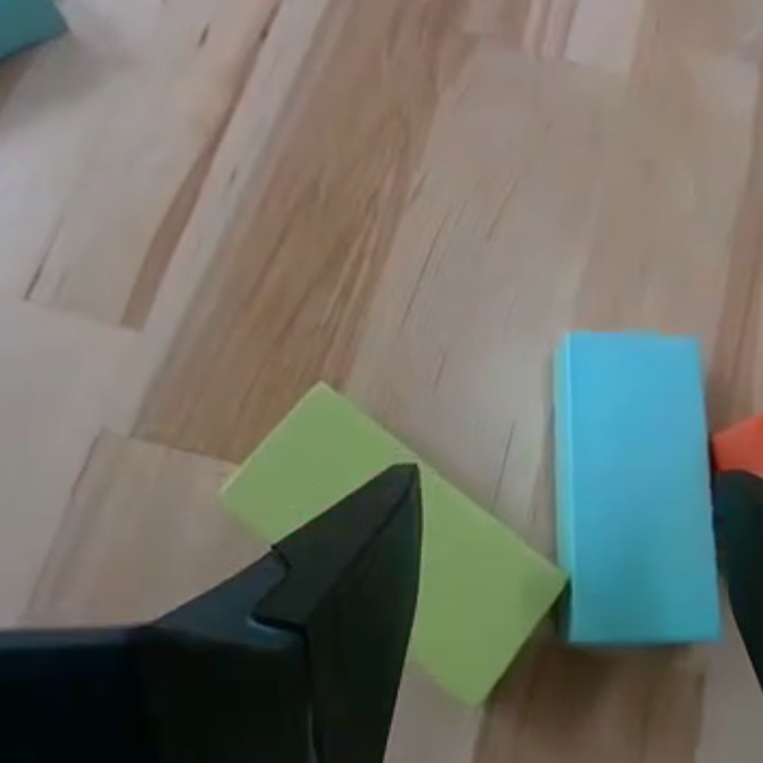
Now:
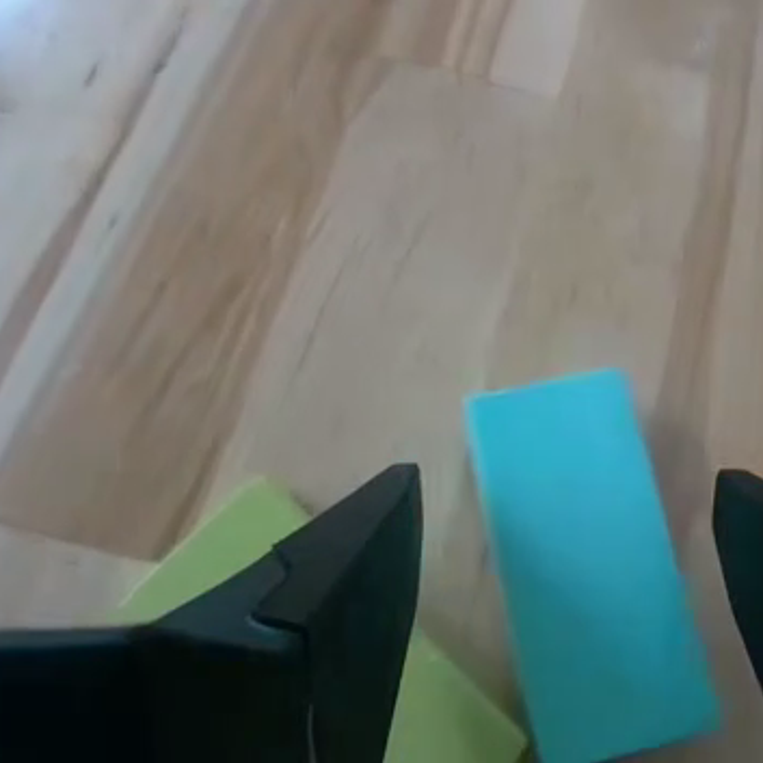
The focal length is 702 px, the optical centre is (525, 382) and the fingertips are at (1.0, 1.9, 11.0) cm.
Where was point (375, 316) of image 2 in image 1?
[472, 270]
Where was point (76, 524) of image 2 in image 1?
[223, 442]
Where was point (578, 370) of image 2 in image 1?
[647, 321]
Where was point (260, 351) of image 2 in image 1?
[372, 297]
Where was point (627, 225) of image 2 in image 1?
[687, 195]
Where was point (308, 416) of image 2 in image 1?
[416, 356]
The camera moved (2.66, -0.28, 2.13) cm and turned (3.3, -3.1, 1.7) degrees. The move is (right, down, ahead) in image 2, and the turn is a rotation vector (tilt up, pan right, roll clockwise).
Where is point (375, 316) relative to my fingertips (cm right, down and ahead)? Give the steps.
In image 1: (472, 270)
Lens distortion: small
With the camera's turn undone = (472, 270) rotated by (-3.3, 3.1, -1.7) degrees = (508, 312)
Disparity in x = 508 - 375 = 133 px
Pixels from centre = 508 - 525 = -17 px
Depth = (focal length * move right - pixels from centre * move ahead) / disparity = (702 * 2.66 - (-17) * 2.13) / 133 = (1867.32 - (-36.21)) / 133 = 1903.53 / 133 = 14.3 cm
Right of the camera = (x - centre x) * depth / focal length = (375 - 525) * 14.3 / 702 = -3.1 cm
Down from the camera = (y - centre y) * depth / focal length = (316 - 382) * 14.3 / 702 = -1.3 cm
From the fingertips = (right, down, depth) - fingertips = (-3.1, -1.3, 14.3) - (1.0, 1.9, 11.0) = (-4.1, -3.2, 3.3) cm
If I closed now, would that point be between the fingertips? no
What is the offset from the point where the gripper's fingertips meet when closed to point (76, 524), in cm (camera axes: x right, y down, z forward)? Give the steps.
In image 1: (223, 442)
Lens distortion: small
With the camera's turn undone = (223, 442) rotated by (-3.3, 3.1, -1.7) degrees = (268, 490)
Disparity in x = 268 - 76 = 192 px
Pixels from centre = 268 - 525 = -257 px
Depth = (focal length * move right - pixels from centre * move ahead) / disparity = (702 * 2.66 - (-257) * 2.13) / 192 = (1867.32 - (-547.41)) / 192 = 2414.73 / 192 = 12.6 cm
Right of the camera ~ -8.2 cm
Down from the camera ~ 2.6 cm
From the fingertips = (right, down, depth) - fingertips = (-8.2, 2.6, 12.6) - (1.0, 1.9, 11.0) = (-9.2, 0.7, 1.6) cm
If I closed now, would that point be between the fingertips? no
